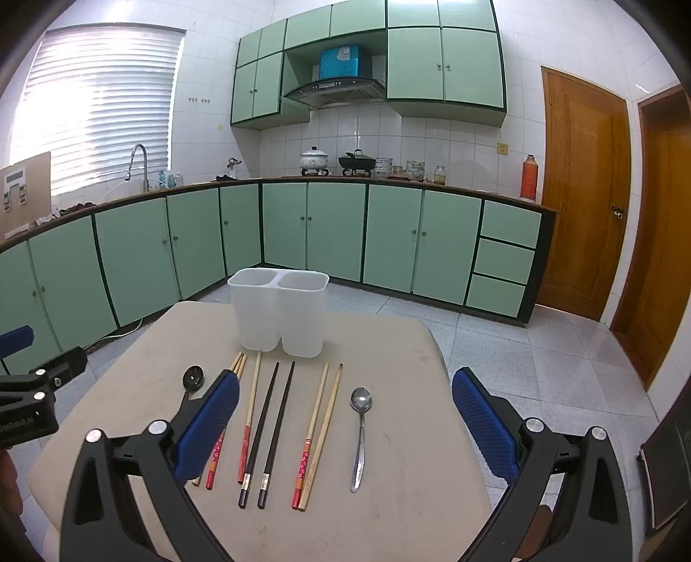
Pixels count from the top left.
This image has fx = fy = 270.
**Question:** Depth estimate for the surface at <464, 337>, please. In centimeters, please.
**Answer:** 139.3 centimeters.

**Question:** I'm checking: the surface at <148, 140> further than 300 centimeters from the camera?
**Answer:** No.

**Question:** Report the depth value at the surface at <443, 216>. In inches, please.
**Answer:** 58.1 inches.

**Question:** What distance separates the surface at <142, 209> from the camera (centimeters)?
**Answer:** 112.5 centimeters.

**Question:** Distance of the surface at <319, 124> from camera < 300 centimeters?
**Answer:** Yes.

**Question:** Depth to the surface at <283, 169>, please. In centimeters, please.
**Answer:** 247.6 centimeters.

